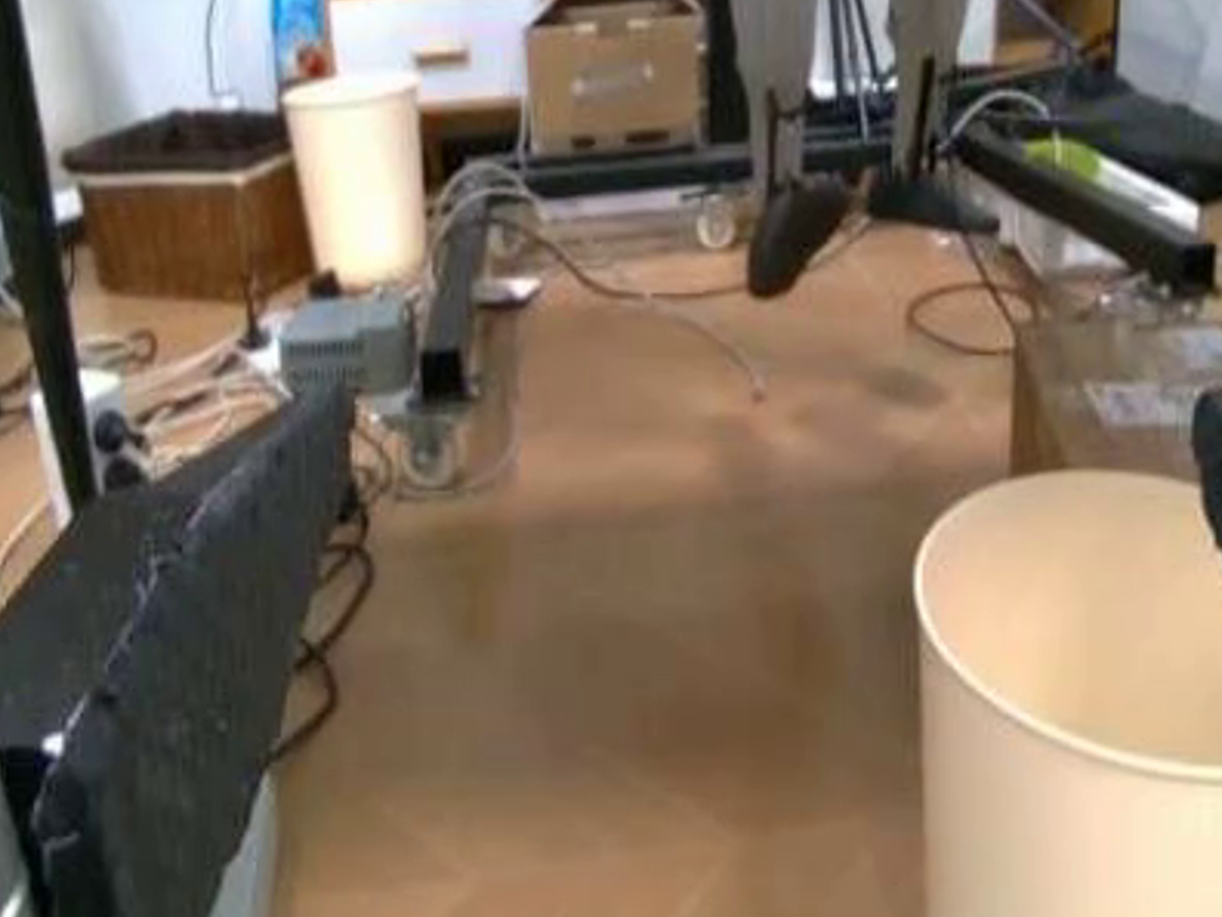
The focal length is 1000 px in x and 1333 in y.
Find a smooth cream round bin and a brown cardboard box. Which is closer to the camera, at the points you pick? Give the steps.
Smooth cream round bin: pixel (356, 121), depth: about 174.0 cm
Brown cardboard box: pixel (609, 69), depth: about 204.6 cm
Compare the depths: 174.0 < 204.6
Closer: smooth cream round bin
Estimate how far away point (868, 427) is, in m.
1.305
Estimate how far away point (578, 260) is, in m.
1.908
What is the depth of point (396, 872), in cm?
76.4
